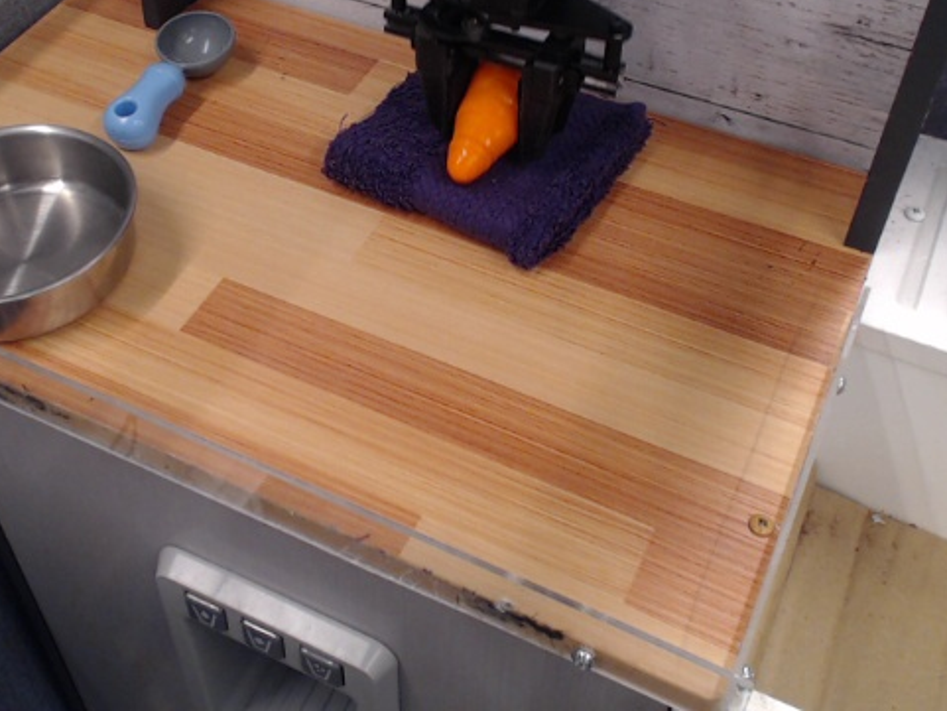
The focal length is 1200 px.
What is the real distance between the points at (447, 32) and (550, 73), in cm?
4.8
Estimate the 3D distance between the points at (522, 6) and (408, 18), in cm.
5.8
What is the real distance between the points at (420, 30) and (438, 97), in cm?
3.1
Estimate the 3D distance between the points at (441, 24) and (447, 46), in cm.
0.9
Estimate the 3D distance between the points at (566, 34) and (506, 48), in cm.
2.4
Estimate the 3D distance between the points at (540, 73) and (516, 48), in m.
0.02
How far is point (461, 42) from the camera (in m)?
0.48
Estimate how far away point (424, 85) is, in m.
0.49
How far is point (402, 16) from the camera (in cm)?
48.6
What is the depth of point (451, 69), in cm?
48.8
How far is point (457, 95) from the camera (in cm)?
50.3
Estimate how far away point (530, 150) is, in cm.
48.5
